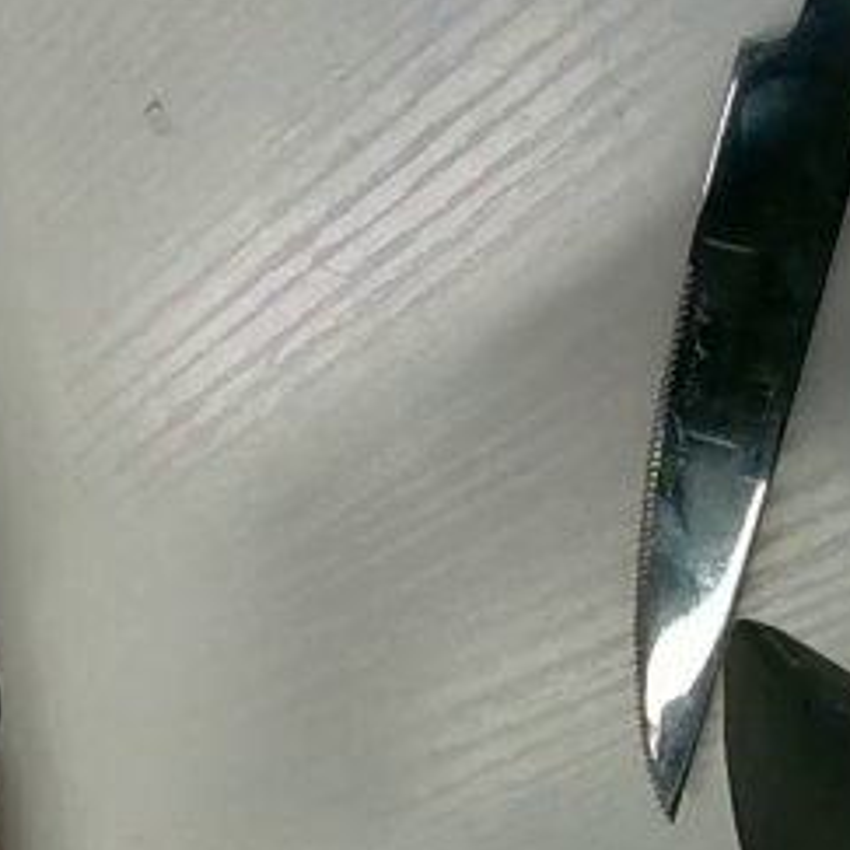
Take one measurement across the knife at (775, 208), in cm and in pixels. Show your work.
Physical span ≈ 1.7 cm
Opposite edges: (707, 189), (838, 227)
Span in the image = √((838 - 707)² + (227 - 189)²) = 136 px
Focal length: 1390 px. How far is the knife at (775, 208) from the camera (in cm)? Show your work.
Depth = focal length · physical span / span in the image = 1390 · 1.7 / 136 = 17.4 cm
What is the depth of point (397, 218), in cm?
19.6
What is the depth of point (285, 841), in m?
0.24
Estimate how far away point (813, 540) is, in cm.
18.8
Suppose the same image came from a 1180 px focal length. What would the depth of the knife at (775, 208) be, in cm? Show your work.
Depth = focal length · physical span / span in the image = 1180 · 1.7 / 136 = 14.8 cm
